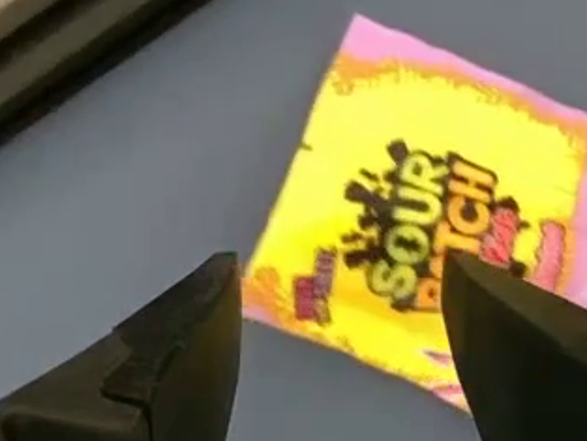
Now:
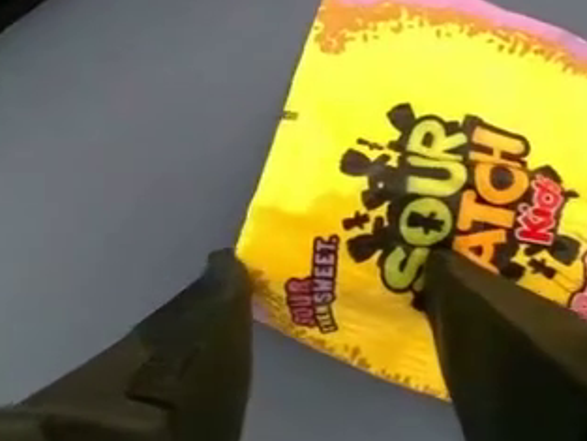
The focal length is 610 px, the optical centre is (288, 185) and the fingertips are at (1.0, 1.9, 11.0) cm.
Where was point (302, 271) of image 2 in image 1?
[307, 273]
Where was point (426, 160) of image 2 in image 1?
[413, 190]
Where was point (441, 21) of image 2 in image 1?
[431, 76]
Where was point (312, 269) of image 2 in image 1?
[314, 272]
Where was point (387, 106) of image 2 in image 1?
[386, 140]
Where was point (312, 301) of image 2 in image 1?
[313, 301]
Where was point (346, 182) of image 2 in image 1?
[346, 206]
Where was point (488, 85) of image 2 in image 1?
[468, 127]
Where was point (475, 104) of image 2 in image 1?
[456, 142]
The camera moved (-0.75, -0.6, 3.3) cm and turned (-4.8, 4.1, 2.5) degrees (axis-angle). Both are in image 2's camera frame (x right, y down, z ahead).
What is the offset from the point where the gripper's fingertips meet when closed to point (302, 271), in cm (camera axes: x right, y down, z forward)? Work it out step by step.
Same point in image 1: (307, 273)
Lens distortion: small
With the camera's turn undone = (307, 273) rotated by (4.8, -4.1, -2.5) degrees = (266, 221)
Disparity in y = 221 - 271 = -50 px
Pixels from centre = 221 - 185 = 36 px
Depth = (focal length * move down - pixels from centre * move ahead) / disparity = (610 * (-0.6) - 36 * 3.3) / (-50) = (-366 - 118.8) / (-50) = -484.8 / (-50) = 9.7 cm
Right of the camera = (x - centre x) * depth / focal length = (302 - 288) * 9.7 / 610 = 0.2 cm
Down from the camera = (y - centre y) * depth / focal length = (271 - 185) * 9.7 / 610 = 1.4 cm
Offset = (right, down, depth) - fingertips = (0.2, 1.4, 9.7) - (1.0, 1.9, 11.0) = (-0.8, -0.5, -1.3) cm
If I closed now, would that point be between the fingertips? yes
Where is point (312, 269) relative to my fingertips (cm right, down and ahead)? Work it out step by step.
Same point in image 1: (314, 272)
Lens distortion: small
With the camera's turn undone = (314, 272) rotated by (4.8, -4.1, -2.5) degrees = (273, 220)
Disparity in y = 220 - 269 = -49 px
Pixels from centre = 220 - 185 = 35 px
Depth = (focal length * move down - pixels from centre * move ahead) / disparity = (610 * (-0.6) - 35 * 3.3) / (-49) = (-366 - 115.5) / (-49) = -481.5 / (-49) = 9.8 cm
Right of the camera = (x - centre x) * depth / focal length = (312 - 288) * 9.8 / 610 = 0.4 cm
Down from the camera = (y - centre y) * depth / focal length = (269 - 185) * 9.8 / 610 = 1.3 cm
Offset = (right, down, depth) - fingertips = (0.4, 1.3, 9.8) - (1.0, 1.9, 11.0) = (-0.6, -0.6, -1.2) cm
If I closed now, would that point be between the fingertips? yes
